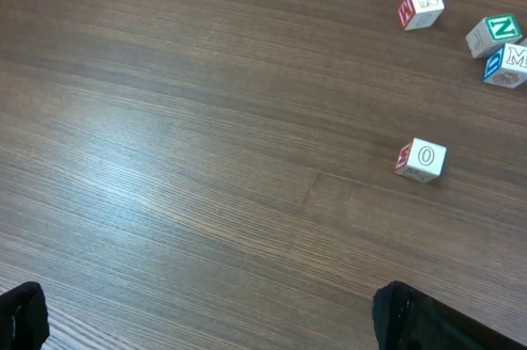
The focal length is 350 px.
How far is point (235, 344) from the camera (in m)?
0.32
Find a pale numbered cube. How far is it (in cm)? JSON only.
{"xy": [511, 63], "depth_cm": 35.3}
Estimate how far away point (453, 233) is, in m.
0.34
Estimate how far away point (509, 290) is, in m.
0.32
